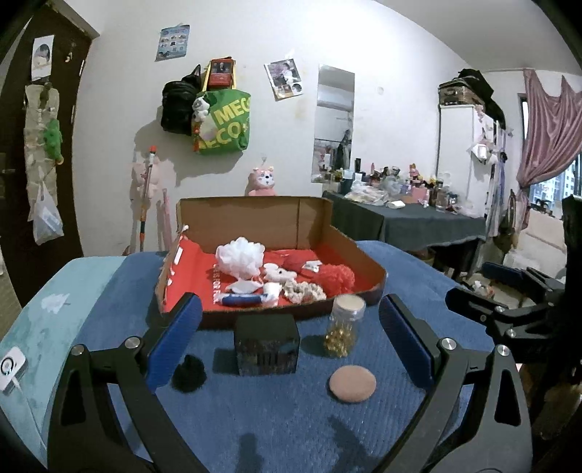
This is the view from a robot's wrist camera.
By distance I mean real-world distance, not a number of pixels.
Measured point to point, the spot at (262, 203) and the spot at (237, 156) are 94 centimeters apart.
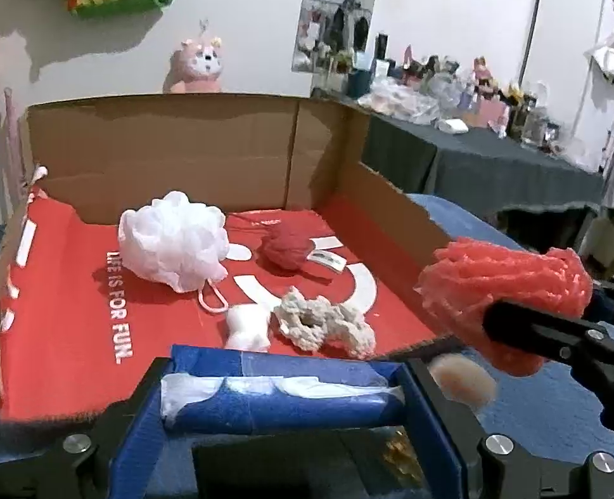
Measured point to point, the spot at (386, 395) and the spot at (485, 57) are 200 centimeters apart.
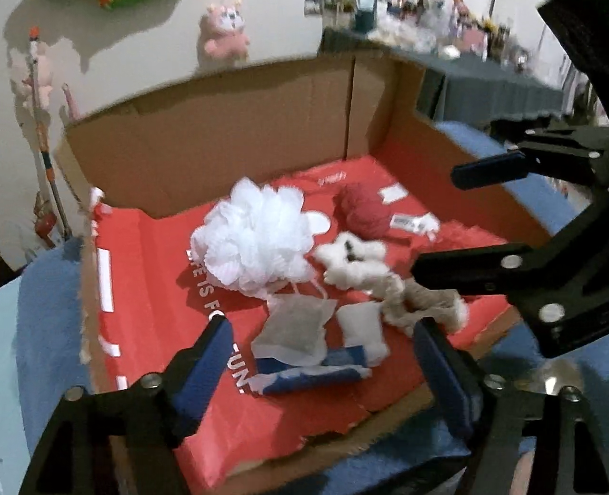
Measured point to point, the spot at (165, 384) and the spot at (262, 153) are 26 centimeters apart.
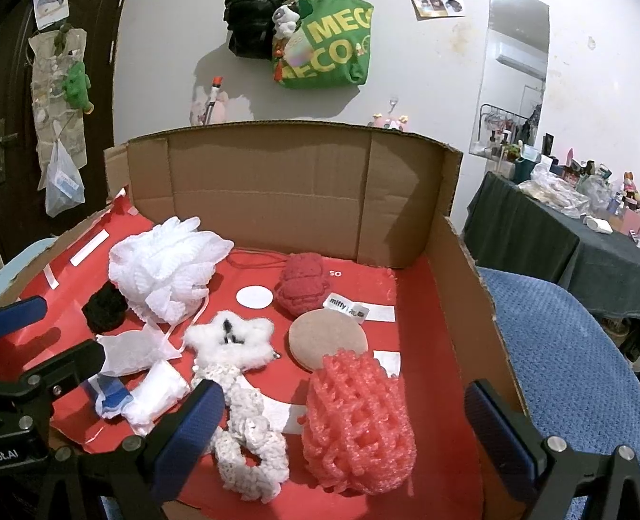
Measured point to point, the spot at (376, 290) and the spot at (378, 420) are 18 centimeters apart.
